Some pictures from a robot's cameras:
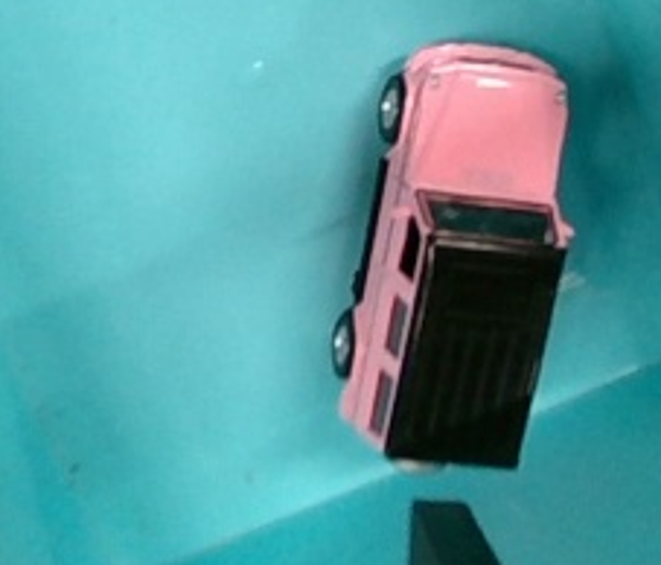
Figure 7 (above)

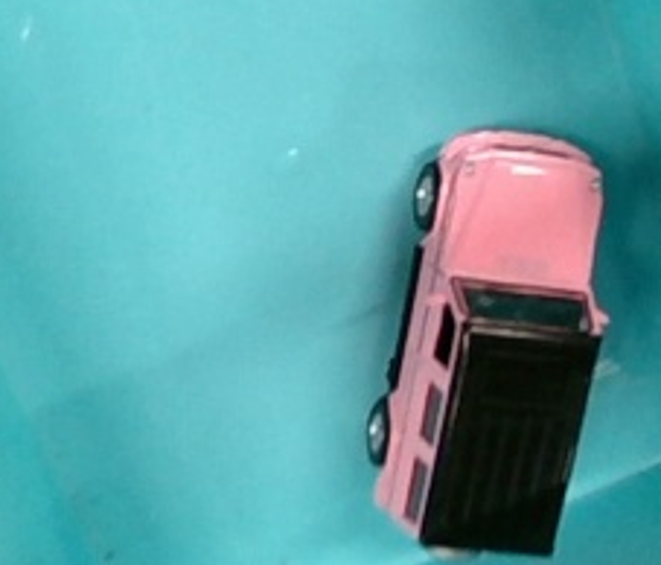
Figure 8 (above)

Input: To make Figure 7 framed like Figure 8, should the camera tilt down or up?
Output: up
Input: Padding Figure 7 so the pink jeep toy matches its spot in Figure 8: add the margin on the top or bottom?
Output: top
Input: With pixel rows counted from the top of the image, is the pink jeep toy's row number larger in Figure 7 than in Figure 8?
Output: no
